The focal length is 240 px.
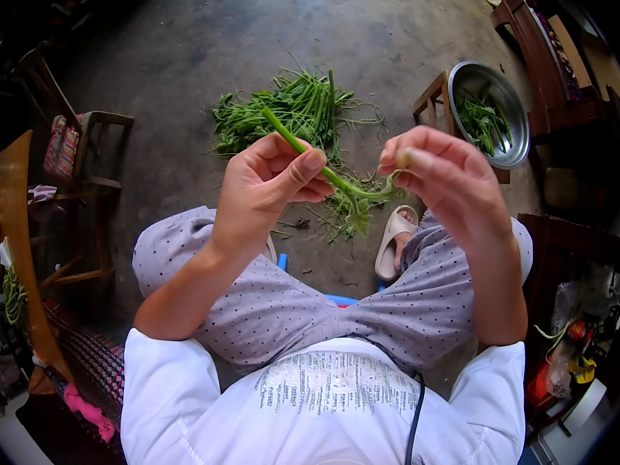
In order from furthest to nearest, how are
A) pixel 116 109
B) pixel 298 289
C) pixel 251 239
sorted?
pixel 116 109 > pixel 298 289 > pixel 251 239

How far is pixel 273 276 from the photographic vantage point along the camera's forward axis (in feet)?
1.490

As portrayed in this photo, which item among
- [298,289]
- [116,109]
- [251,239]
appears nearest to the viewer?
[251,239]

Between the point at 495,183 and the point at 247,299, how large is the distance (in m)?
0.370

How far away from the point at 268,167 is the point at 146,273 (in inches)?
9.05

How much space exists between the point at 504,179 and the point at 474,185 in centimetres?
51.2

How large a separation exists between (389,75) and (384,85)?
0.053m

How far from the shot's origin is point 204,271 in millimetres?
191

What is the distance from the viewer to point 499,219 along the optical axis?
127 mm

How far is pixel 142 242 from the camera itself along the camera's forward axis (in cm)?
28.5

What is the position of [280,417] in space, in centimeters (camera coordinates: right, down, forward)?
(-2.6, 18.8, 18.7)

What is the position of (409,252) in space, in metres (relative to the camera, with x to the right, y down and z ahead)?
(0.256, 0.051, 0.574)

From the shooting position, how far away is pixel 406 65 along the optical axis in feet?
2.207

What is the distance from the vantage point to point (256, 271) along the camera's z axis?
429 millimetres

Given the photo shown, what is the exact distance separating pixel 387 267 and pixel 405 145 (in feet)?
1.979

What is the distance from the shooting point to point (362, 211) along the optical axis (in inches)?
8.18

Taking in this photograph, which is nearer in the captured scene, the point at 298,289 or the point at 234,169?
the point at 234,169

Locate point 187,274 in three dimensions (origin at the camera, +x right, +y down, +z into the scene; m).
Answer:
(-0.115, 0.040, 0.202)

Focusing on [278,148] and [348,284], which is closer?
[278,148]

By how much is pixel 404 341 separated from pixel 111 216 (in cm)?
118.8

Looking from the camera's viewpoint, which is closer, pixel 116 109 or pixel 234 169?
pixel 234 169

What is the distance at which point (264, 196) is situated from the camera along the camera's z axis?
177 mm

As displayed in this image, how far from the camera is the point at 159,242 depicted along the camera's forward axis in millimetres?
280
